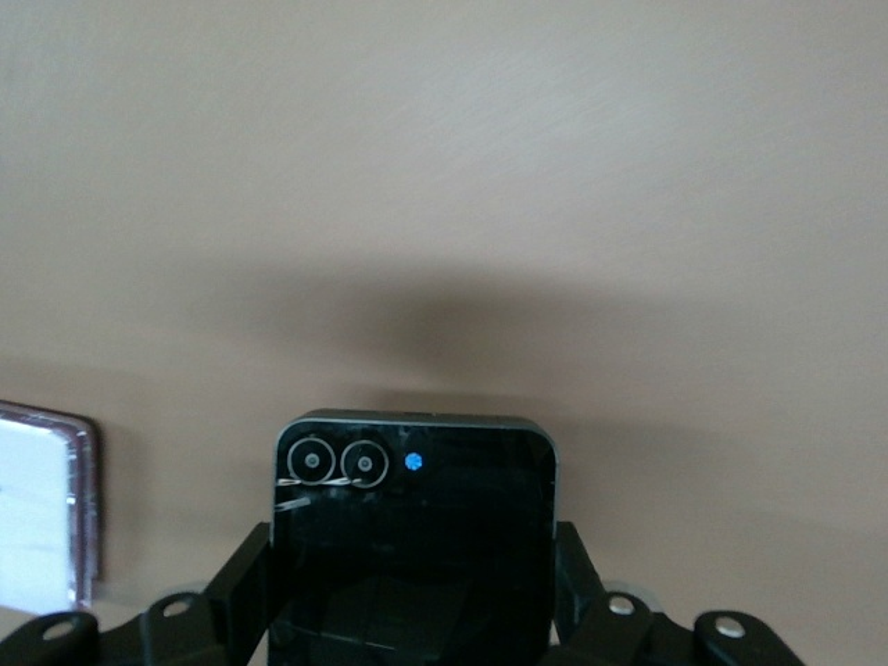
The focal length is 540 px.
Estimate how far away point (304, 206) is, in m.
0.186
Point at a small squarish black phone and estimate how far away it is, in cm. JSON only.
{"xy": [414, 519], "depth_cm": 13.0}
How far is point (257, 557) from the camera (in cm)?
13.3
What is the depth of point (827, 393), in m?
0.185
